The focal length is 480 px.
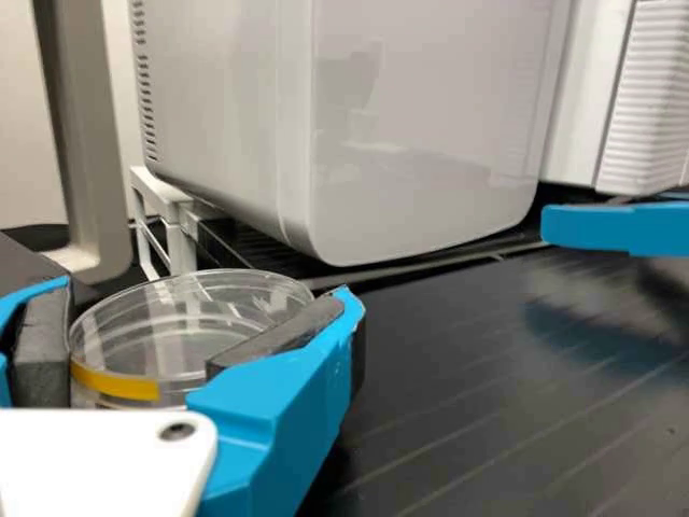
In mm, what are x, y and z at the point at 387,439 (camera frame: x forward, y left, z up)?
(176, -17, -67)

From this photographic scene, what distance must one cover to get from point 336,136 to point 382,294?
0.335 ft

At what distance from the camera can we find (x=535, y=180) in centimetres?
45.5

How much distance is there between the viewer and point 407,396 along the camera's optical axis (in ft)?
0.660

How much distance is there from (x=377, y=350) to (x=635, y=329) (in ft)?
0.472

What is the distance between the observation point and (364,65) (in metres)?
0.284

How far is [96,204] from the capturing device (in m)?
0.296

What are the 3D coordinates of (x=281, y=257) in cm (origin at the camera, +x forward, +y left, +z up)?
(36.8, 4.5, -0.2)

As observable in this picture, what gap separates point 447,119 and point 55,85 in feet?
0.808

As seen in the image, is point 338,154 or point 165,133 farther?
point 165,133

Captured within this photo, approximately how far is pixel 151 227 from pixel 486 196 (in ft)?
1.905

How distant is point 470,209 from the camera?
0.397 m

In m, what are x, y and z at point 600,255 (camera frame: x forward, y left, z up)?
(0.390, -0.208, -0.001)

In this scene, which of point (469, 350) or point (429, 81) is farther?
point (429, 81)

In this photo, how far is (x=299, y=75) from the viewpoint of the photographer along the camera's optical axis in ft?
0.890

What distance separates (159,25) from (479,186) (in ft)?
0.987

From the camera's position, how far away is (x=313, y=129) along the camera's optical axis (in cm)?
27.7

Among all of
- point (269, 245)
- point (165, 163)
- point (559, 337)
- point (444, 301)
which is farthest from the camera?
point (165, 163)

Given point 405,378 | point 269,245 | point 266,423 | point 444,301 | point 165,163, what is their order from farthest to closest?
point 165,163 → point 269,245 → point 444,301 → point 405,378 → point 266,423

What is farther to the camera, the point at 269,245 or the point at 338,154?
the point at 269,245

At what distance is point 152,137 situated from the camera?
0.483m

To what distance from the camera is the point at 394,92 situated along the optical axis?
0.304 m

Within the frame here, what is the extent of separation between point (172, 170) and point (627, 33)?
0.419m
